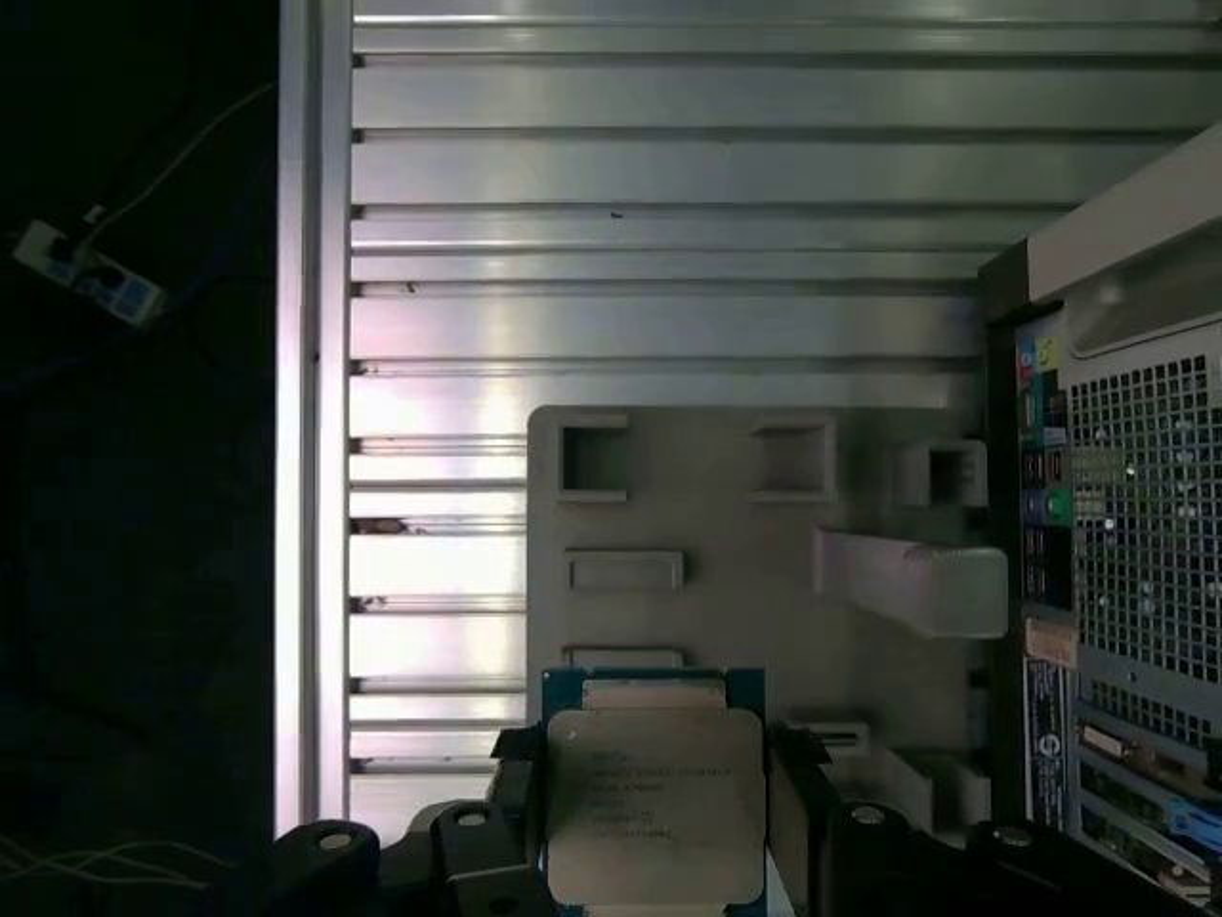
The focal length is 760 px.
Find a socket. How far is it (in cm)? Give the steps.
Pixel: (100, 277)
Edges: (23, 238), (158, 313)
Span in the image = sqrt((158 - 23)^2 + (313 - 238)^2) = 154 px
Real span: about 23.7 cm
Depth = focal length * real span / span in the image = 760 * 23.7 / 154 = 117.0 cm
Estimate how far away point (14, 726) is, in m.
1.162
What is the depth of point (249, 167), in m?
1.192
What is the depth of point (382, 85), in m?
0.383
